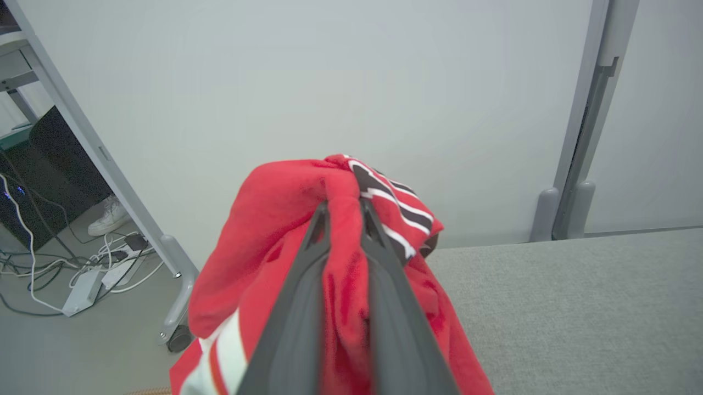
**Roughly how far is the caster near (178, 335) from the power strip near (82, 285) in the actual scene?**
59.6 cm

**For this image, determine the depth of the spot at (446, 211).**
63.3 cm

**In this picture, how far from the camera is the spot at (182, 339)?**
71.9 cm

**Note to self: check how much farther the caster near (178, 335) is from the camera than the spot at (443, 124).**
20.1 cm

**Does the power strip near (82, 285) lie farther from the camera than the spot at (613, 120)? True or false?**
True

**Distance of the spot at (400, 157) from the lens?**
56.5 cm

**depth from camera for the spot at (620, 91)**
47.4 cm

